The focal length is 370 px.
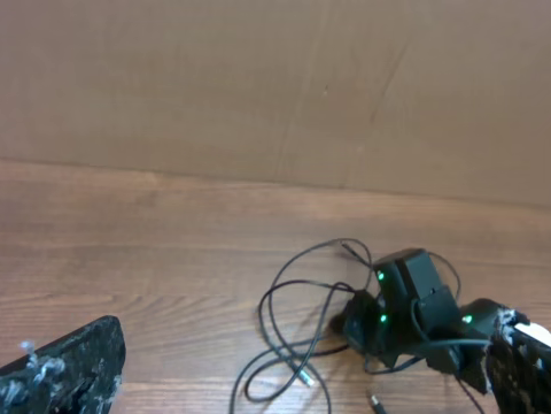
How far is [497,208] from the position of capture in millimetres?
830

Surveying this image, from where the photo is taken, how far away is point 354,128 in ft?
2.19

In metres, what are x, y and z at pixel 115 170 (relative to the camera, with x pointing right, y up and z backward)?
(-0.298, 0.068, -0.730)

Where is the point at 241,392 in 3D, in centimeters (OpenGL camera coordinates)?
(-4.6, -25.8, -52.2)

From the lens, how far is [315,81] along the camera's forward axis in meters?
0.59

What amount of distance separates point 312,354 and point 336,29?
1.583 ft

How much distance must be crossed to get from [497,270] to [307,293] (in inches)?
16.06

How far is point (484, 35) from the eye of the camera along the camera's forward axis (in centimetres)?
53.0

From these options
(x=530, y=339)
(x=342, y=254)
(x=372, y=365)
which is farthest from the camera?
(x=342, y=254)

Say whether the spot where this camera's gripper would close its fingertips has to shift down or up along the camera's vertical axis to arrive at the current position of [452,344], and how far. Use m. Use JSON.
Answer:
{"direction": "down", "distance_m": 0.097}

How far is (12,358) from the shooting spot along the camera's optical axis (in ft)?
1.69

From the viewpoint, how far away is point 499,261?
0.73 metres

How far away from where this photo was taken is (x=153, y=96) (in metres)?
0.61

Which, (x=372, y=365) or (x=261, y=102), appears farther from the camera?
(x=261, y=102)

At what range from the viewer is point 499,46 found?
0.54 metres

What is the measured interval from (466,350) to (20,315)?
0.57 metres

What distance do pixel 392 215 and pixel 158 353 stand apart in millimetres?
503

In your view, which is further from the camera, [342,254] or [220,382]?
[342,254]

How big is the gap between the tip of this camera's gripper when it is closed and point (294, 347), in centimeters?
50.9

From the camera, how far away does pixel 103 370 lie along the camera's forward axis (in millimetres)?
90

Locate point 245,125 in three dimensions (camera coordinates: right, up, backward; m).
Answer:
(-0.051, 0.141, -0.661)

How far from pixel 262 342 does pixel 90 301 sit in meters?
0.26

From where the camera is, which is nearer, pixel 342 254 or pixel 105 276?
pixel 105 276

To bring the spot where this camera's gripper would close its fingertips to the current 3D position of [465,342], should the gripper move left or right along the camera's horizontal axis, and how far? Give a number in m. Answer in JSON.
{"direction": "right", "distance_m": 0.170}

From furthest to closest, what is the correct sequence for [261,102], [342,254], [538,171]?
[538,171]
[342,254]
[261,102]

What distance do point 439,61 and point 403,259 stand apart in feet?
1.14

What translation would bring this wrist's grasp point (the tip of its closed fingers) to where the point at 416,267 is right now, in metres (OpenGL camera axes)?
(0.148, -0.033, -0.306)
